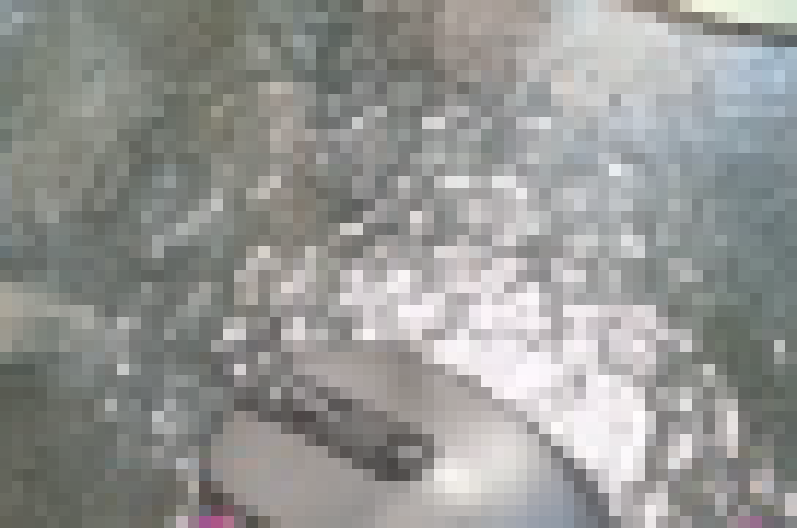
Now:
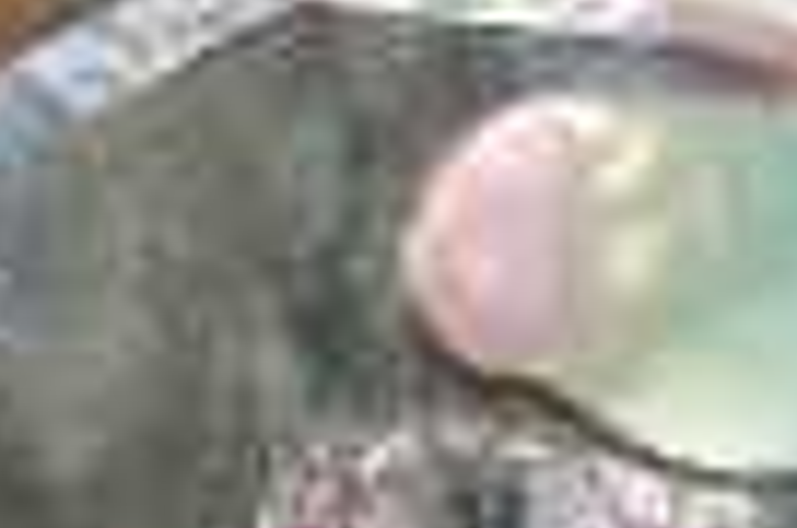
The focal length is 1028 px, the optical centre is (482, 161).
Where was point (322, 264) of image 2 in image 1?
out of view
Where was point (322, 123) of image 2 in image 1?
out of view
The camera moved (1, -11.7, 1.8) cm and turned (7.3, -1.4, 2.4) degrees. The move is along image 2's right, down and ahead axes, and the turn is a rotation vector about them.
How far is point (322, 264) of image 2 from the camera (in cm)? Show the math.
In image 1: out of view, so can't triangulate
Depth by eye ≈ 43.2 cm
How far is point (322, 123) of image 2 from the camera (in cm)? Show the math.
In image 1: out of view, so can't triangulate
Depth by eye ≈ 51.5 cm
